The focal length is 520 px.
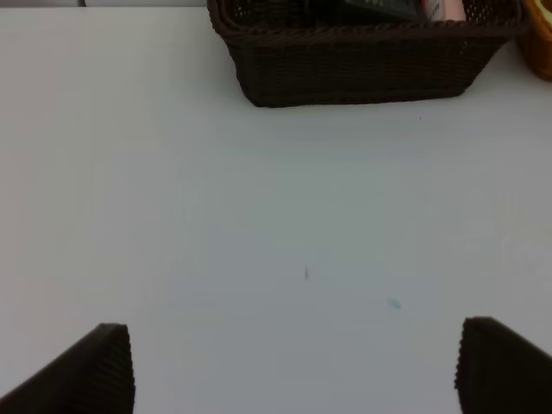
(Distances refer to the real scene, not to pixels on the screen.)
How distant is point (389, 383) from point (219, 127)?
283 millimetres

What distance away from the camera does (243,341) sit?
39.0 cm

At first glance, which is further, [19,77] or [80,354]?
[19,77]

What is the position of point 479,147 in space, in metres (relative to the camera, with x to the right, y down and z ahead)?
(0.197, -0.062, 0.522)

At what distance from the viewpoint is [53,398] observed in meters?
0.09

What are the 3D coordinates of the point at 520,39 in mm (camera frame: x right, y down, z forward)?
(278, -198, 611)

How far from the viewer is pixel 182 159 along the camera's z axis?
488mm

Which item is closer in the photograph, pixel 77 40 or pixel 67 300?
pixel 67 300

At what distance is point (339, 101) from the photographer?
1.768ft

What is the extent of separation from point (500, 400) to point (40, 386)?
0.281 ft

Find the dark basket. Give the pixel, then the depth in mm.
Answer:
(362, 69), 501 mm

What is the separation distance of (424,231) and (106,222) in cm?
27.3

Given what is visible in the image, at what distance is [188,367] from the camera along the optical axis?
0.38m

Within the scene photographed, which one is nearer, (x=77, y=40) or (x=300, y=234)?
(x=300, y=234)

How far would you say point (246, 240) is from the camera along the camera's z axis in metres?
0.44

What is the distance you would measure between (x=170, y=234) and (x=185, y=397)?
136 mm

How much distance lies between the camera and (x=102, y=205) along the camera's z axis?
1.484ft

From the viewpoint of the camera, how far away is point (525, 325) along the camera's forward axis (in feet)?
1.36
